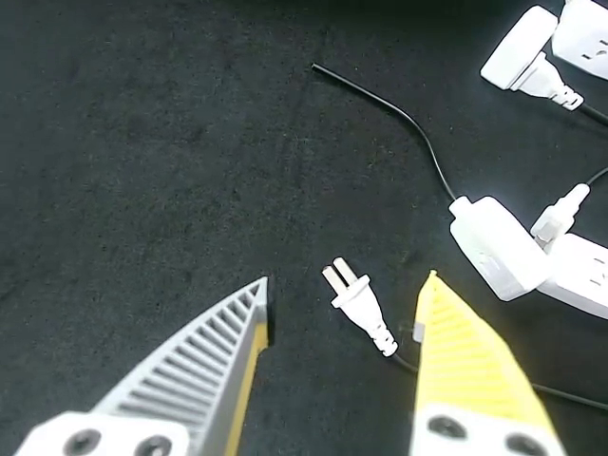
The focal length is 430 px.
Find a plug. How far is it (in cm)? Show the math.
Position in the image: (556, 218)
Opposite edges: (555, 204), (571, 226)
Size in the image = sqrt((571 - 555)^2 + (226 - 204)^2) = 27 px
Real size: about 1.4 cm
Depth = focal length * real size / size in the image = 430 * 1.4 / 27 = 22.3 cm
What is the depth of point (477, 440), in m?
0.073
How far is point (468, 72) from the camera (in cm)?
28.0
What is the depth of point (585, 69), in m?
0.277
